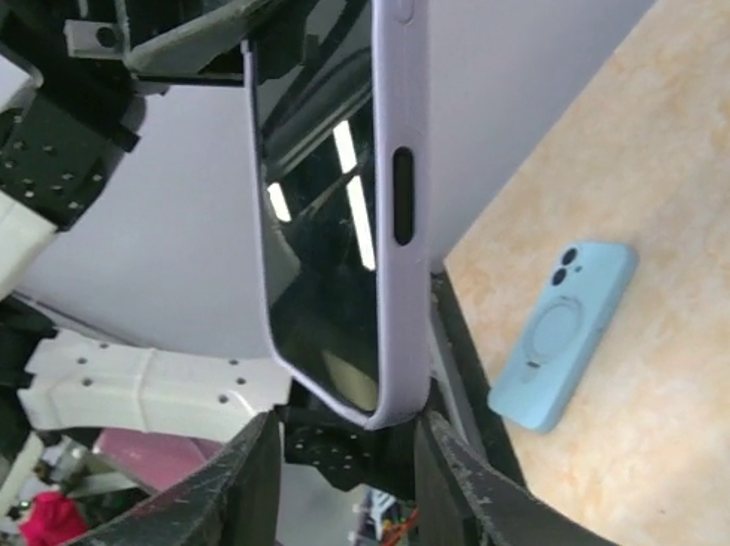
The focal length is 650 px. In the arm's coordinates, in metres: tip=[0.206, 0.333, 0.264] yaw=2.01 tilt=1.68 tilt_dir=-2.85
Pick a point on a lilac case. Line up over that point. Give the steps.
Lilac case: at (411, 290)
Where the gripper would land: (356, 428)
Gap right in the picture ≈ 0.034 m
Gap up in the picture ≈ 0.005 m
Picture right, in the arm's axes = (cos(yaw), sin(yaw)) = (cos(2.01), sin(2.01)) = (-0.425, 0.905)
Picture up, in the arm's axes = (-sin(yaw), cos(yaw)) = (-0.905, -0.425)
Move = gap right * picture right + gap up * picture up = 0.034 * (-0.425, 0.905) + 0.005 * (-0.905, -0.425) = (-0.019, 0.029) m
Goal = tip + move = (0.206, 0.333) + (-0.019, 0.029) = (0.187, 0.362) m
Length of the move = sqrt((-0.019)^2 + 0.029^2) = 0.035 m
Lined up before moving (within 0.02 m)? 0.035 >= 0.02, so no
